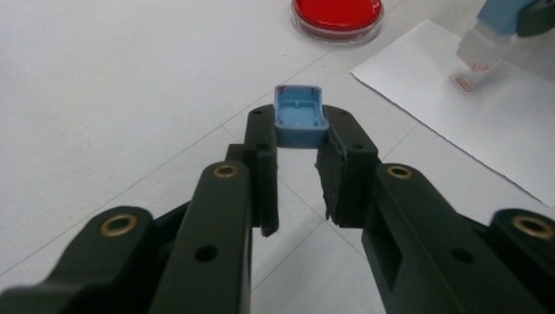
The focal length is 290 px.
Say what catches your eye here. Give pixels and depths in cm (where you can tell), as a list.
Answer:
- stamp [487, 33]: 17.8 cm
- small blue cap [300, 118]
- paper [496, 123]: 19.3 cm

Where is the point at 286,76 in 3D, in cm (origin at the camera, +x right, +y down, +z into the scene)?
(0.6, -6.2, 21.9)

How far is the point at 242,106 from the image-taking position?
0.20 metres

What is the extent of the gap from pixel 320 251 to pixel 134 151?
0.13 metres

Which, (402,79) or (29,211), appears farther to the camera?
(402,79)

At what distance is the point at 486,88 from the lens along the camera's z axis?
8.27 inches

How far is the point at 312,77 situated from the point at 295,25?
0.224 ft

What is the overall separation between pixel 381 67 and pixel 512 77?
9.9 centimetres

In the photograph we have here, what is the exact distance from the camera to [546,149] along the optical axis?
181 mm

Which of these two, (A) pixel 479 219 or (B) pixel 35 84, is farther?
(B) pixel 35 84

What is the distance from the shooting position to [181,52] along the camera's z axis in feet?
0.77

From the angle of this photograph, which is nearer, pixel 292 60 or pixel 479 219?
pixel 479 219

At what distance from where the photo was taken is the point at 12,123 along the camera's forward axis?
0.20 metres

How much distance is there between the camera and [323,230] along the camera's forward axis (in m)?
0.15

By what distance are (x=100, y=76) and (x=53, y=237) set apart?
0.13 metres

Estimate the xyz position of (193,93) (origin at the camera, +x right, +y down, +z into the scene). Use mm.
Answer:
(-62, -47, 210)

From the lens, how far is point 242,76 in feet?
0.72

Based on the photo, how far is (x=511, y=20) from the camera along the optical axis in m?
0.16
